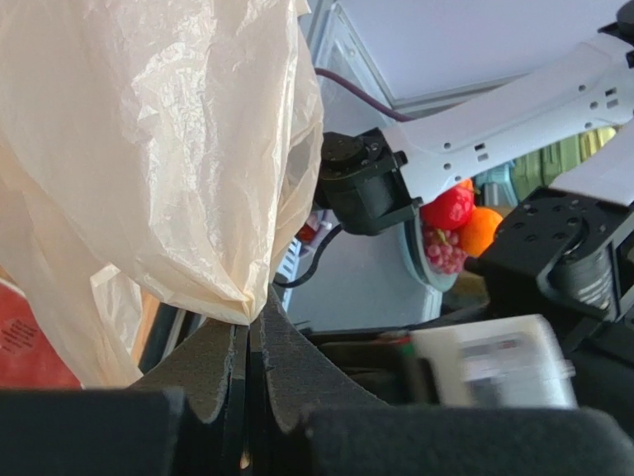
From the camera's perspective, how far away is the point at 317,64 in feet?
2.18

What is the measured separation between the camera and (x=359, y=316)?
727 millimetres

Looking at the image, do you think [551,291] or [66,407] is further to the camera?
[551,291]

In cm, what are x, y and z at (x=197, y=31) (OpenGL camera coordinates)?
(-2.7, 4.6, -11.6)

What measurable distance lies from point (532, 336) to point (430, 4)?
60.3 centimetres

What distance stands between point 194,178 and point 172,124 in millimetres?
12

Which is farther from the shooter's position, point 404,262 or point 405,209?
point 404,262

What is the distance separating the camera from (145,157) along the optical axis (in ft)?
0.34

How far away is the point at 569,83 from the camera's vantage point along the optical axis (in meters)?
0.44

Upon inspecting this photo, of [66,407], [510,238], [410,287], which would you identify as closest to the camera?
[66,407]

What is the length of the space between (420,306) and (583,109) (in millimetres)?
526

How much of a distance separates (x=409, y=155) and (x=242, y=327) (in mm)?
363

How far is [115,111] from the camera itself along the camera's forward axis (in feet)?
0.34

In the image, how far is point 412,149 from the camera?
17.72 inches

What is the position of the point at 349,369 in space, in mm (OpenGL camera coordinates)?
(13, -54, -225)

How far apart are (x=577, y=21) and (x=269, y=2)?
0.68 m

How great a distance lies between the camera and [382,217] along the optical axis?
0.47 m

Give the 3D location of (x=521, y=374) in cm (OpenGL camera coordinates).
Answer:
(6.6, -4.5, -18.5)

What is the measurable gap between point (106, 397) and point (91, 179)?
0.09 metres

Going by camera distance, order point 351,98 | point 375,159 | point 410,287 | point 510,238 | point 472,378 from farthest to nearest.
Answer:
point 410,287, point 351,98, point 375,159, point 510,238, point 472,378

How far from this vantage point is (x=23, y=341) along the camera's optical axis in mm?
305

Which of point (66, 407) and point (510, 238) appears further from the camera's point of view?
point (510, 238)

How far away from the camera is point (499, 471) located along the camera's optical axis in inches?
1.31
